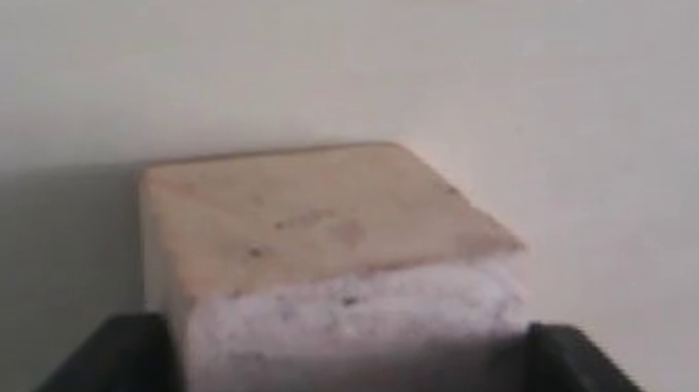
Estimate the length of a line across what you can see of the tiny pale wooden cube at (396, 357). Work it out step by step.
Physical size ≈ 3.7 cm
Edges: (183, 388), (522, 339)
Size in the image = √((522 - 183)² + (388 - 339)²) = 343 px
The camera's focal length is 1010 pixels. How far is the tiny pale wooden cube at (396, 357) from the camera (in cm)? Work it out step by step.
Distance = focal length × physical size / size in the image = 1010 × 3.7 / 343 = 10.9 cm
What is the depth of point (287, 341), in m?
0.106
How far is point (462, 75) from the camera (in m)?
0.146
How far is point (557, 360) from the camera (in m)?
0.105
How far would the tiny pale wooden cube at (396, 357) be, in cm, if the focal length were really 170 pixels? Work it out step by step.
Distance = focal length × physical size / size in the image = 170 × 3.7 / 343 = 1.8 cm
